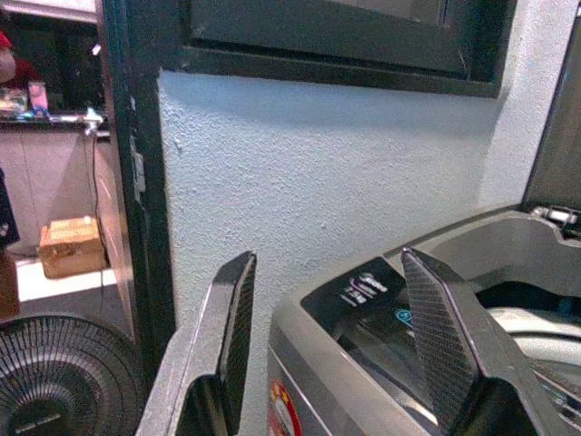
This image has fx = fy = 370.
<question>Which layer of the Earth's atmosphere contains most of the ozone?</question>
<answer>The stratosphere</answer>
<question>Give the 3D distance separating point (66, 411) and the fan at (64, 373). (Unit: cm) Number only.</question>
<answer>5.9</answer>
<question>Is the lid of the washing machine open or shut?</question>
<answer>Open</answer>
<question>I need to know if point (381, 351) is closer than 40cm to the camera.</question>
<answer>Yes.</answer>
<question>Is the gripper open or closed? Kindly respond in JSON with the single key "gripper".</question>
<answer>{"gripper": "open"}</answer>
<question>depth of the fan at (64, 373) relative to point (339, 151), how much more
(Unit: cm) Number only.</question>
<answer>9.5</answer>
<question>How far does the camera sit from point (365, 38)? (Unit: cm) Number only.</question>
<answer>51.6</answer>
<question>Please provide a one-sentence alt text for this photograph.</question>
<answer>A gripper's two dark fingers extend toward a grey washing machine beside a textured pale wall, with another room visible through a doorway on the left.</answer>
